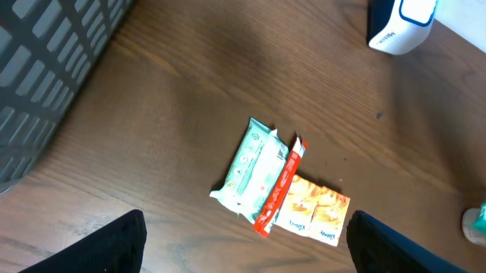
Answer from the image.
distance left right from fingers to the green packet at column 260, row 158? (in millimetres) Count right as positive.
22

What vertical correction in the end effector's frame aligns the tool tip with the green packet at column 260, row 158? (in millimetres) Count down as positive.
104

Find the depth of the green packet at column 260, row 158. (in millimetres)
339

